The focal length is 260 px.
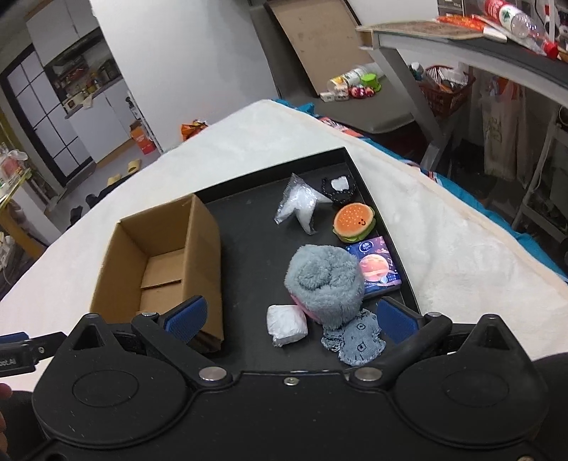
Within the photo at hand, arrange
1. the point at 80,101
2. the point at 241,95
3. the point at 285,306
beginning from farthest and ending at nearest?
the point at 80,101 > the point at 241,95 > the point at 285,306

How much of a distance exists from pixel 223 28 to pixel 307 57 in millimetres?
987

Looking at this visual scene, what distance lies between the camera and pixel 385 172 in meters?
0.412

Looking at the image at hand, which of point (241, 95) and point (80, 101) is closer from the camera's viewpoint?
point (241, 95)

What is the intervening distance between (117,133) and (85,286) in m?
2.502

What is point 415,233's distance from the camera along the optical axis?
33.6 centimetres

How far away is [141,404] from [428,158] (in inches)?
32.67

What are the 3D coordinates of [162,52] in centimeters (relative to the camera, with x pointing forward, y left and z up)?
(117.6, 76.8, 109.5)

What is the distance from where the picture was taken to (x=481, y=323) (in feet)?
0.233

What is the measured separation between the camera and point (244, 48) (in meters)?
1.416

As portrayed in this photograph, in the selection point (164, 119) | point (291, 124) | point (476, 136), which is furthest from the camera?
point (164, 119)

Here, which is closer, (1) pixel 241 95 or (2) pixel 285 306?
(2) pixel 285 306

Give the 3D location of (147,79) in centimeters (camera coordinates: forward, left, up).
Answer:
(123.1, 86.9, 94.1)

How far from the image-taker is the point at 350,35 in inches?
31.45

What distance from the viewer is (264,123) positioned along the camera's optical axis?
0.660 metres

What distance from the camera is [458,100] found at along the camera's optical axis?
52.7 centimetres

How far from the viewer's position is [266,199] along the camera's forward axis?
452mm

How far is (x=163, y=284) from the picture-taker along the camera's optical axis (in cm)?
37.4

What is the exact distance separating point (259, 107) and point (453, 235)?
2.182ft

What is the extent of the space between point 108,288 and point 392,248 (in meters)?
0.387

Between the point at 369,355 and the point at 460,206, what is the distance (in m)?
0.255

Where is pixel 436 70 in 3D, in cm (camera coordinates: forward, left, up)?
(58.8, -43.3, 48.8)

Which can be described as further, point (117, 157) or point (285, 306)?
point (117, 157)
